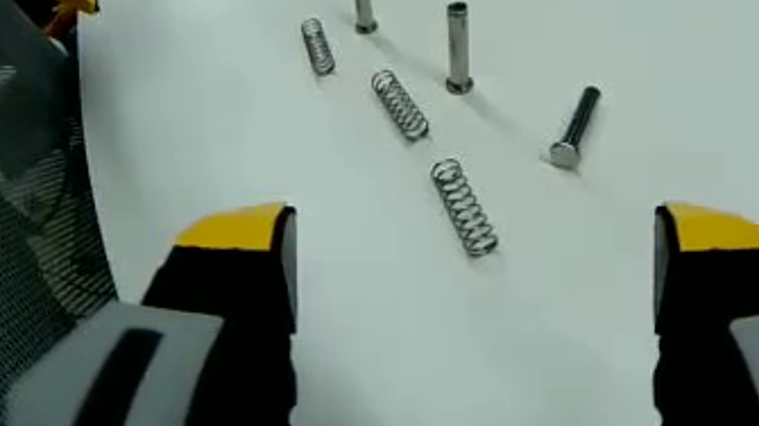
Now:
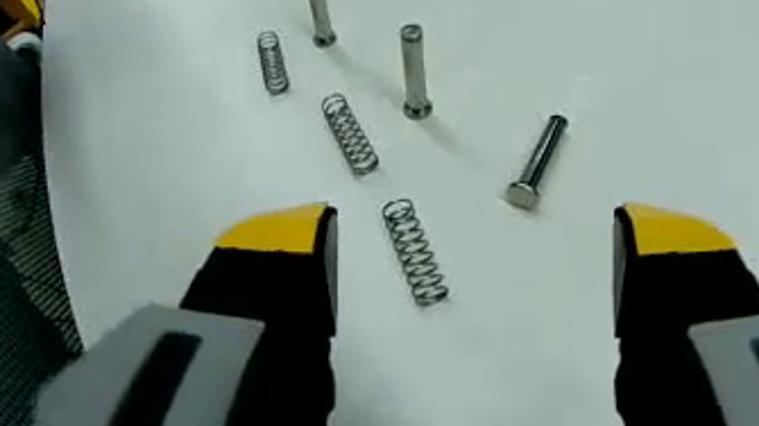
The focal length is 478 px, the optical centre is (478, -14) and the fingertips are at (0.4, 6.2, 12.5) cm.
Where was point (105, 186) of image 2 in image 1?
[149, 165]
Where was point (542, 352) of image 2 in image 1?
[580, 319]
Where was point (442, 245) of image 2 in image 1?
[488, 204]
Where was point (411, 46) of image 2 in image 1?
[457, 24]
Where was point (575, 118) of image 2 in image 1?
[607, 92]
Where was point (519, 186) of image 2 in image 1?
[562, 146]
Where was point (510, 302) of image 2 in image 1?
[555, 254]
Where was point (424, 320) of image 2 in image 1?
[472, 273]
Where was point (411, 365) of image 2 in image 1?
[453, 324]
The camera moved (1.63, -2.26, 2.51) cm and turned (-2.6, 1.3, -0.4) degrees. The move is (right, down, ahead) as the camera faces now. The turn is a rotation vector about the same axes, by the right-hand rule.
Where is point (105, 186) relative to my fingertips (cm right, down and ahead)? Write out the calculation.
Match in image 1: (149, 165)
Lens distortion: too large to triangulate
Estimated depth ≈ 19.5 cm
Right of the camera ≈ -21.5 cm
Down from the camera ≈ 11.6 cm
From the fingertips = (right, down, depth) − fingertips = (-21.5, 11.6, 19.5) − (0.4, 6.2, 12.5) = (-21.9, 5.4, 7.0) cm
Between the fingers? no
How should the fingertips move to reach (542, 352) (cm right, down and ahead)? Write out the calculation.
Match in image 1: (580, 319)
Lens distortion: too large to triangulate
Estimated depth ≈ 15.0 cm
Right of the camera ≈ 2.6 cm
Down from the camera ≈ 14.7 cm
From the fingertips = (right, down, depth) − fingertips = (2.6, 14.7, 15.0) − (0.4, 6.2, 12.5) = (2.2, 8.5, 2.5) cm
Between the fingers? no
